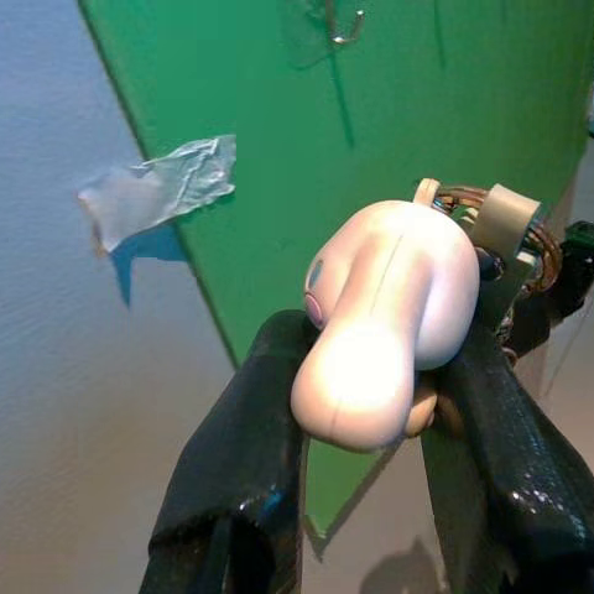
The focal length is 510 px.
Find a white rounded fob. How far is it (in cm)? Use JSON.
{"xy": [384, 318], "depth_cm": 6.8}
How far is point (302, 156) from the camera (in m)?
0.244
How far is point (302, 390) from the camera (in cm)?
6.6
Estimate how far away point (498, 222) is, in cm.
8.3
